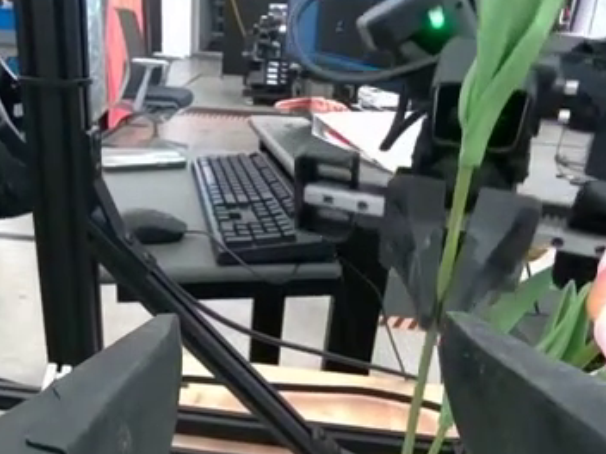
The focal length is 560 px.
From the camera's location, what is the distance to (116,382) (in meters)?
0.072

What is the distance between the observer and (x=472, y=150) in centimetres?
22.8

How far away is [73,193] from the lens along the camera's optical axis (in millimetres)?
369

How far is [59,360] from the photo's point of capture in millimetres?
418

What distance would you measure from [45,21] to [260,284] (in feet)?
1.436

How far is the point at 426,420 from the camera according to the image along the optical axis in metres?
0.552

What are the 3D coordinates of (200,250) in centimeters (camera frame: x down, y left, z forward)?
(3.1, 13.8, 73.3)

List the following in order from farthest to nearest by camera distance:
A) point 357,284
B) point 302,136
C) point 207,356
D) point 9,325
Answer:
point 9,325 > point 302,136 > point 357,284 > point 207,356

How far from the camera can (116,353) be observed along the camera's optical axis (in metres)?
0.082

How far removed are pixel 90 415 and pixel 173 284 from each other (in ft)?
1.197

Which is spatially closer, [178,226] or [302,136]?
[178,226]

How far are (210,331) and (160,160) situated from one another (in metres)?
0.720

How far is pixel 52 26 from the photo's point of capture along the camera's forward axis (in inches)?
13.00

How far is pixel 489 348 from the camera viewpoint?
9.0 cm

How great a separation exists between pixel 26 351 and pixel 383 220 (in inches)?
76.72

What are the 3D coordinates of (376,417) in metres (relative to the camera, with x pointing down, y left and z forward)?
(0.187, -0.071, 0.548)

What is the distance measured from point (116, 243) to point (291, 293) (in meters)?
0.362

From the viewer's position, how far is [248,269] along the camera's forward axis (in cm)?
70.4

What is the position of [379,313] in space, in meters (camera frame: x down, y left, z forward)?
(0.117, -0.101, 0.754)

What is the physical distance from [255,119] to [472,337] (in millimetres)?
1148

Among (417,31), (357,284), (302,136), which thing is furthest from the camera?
(302,136)

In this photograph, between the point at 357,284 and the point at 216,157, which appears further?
the point at 216,157

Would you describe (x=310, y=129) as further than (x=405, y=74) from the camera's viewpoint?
Yes
